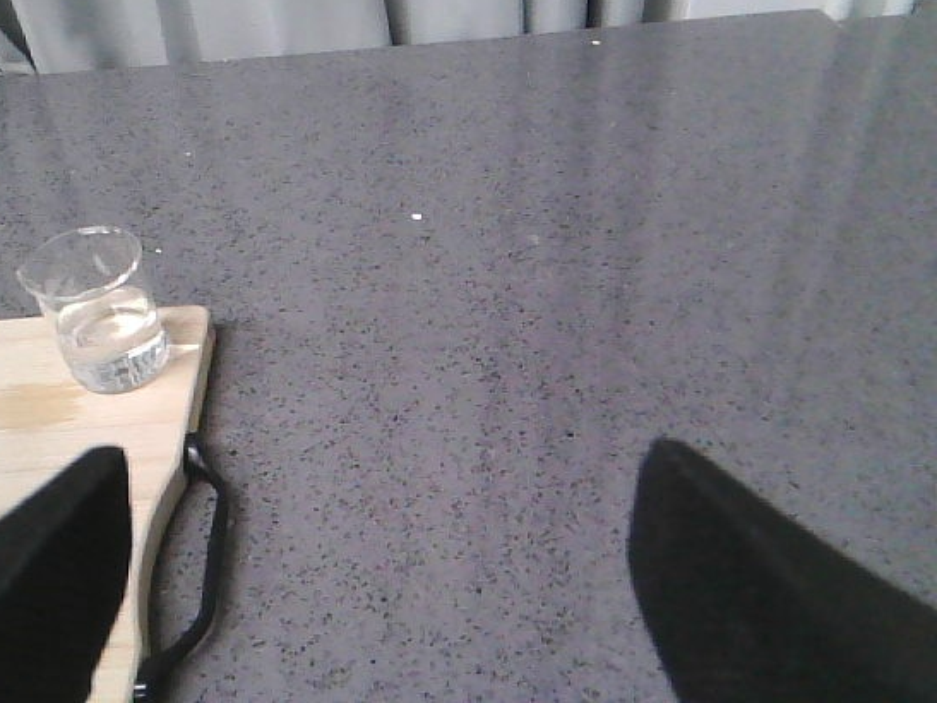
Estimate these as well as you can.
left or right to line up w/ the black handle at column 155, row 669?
left

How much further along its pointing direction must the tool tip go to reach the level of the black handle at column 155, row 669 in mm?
around 120 mm

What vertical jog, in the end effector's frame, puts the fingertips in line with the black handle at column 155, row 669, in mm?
151 mm down

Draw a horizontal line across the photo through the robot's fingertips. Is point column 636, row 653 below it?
yes

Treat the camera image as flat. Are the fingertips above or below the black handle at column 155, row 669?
above

